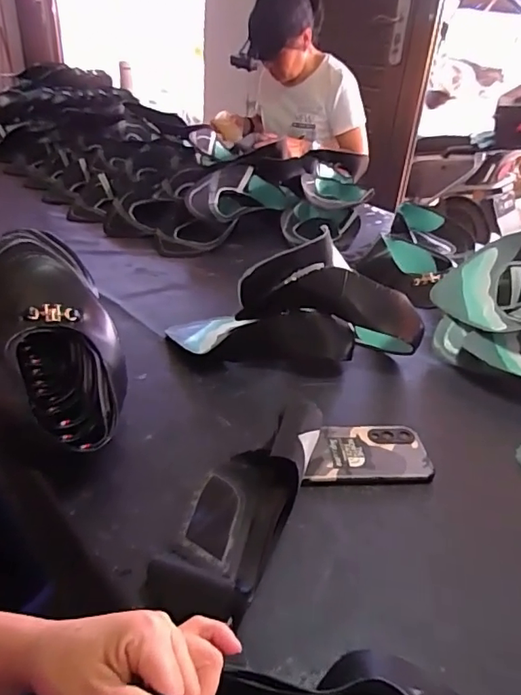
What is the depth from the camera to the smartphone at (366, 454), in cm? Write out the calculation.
Edge pixels: (304, 468), (433, 465)
Real span across the view: about 14.0 cm
Span in pixels = sqrt((433 - 304)^2 + (468 - 465)^2) = 129 px
Focal length: about 510 px
Distance = focal length * real span / span in pixels = 510 * 14.0 / 129 = 55.3 cm
